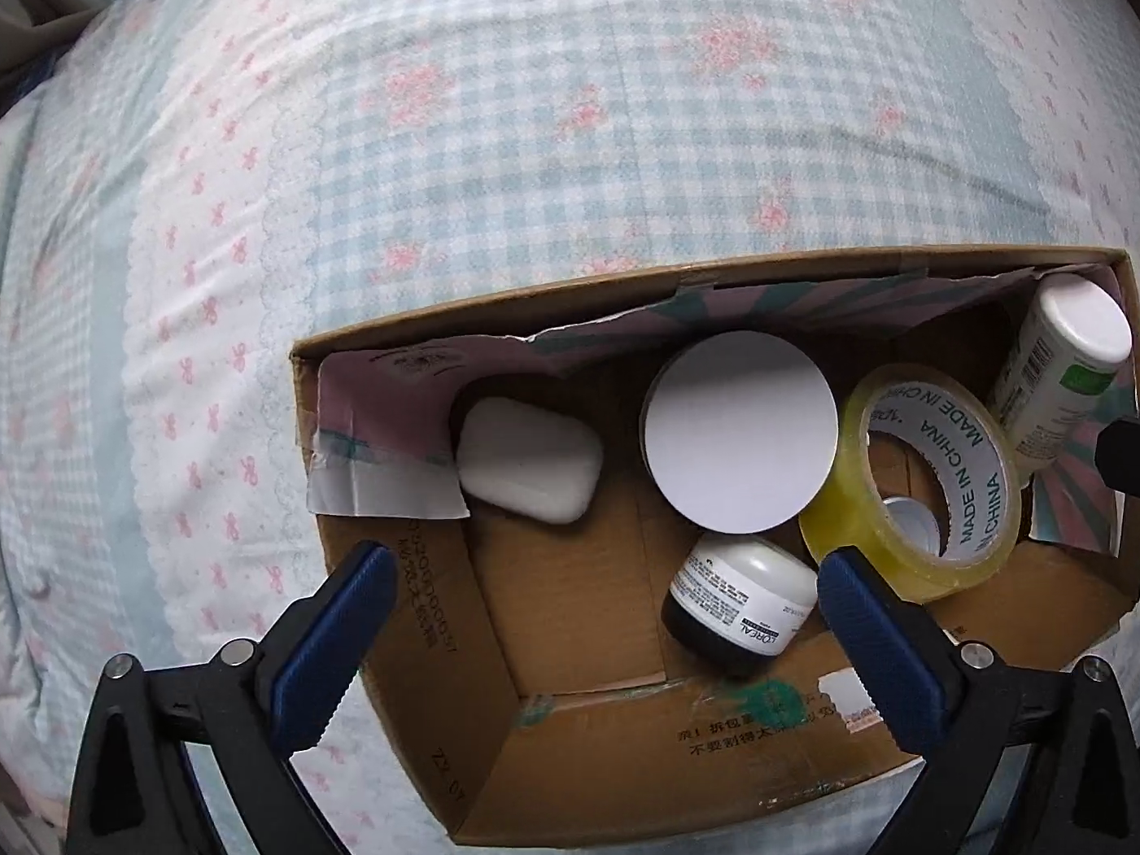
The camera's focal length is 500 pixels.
further back: the white earbud case at (528, 461) or the flat white lid at (740, 433):
The white earbud case
the cardboard box at (478, 737) depth estimate:
156 mm
width (the white earbud case at (528, 461)):
59 mm
range to the small jar at (735, 607):
162 mm
